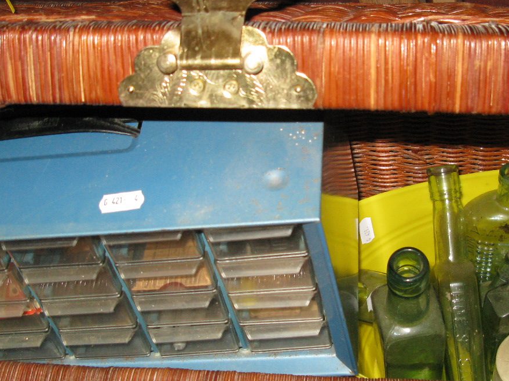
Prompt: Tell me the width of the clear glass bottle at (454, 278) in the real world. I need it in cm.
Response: 3.6 centimeters.

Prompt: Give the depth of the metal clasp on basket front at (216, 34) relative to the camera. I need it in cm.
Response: 48.0 centimeters.

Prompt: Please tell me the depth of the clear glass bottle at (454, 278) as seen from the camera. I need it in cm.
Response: 64.5 centimeters.

